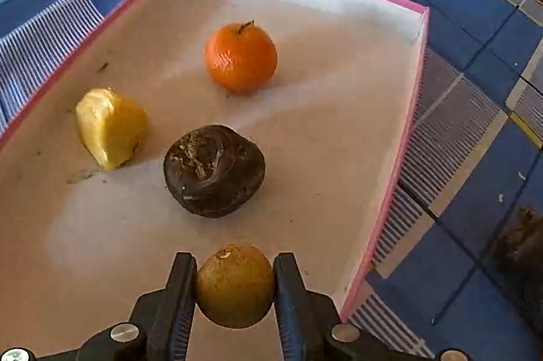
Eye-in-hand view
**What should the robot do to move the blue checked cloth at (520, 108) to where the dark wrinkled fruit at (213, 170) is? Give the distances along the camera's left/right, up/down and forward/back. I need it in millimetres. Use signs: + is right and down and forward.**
-212, 42, -43

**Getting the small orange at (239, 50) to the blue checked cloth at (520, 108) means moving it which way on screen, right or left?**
right

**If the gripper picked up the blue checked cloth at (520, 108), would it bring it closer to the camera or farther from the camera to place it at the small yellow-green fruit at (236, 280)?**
closer

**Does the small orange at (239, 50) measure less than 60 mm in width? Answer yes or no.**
yes

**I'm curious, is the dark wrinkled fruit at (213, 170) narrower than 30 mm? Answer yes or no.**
no

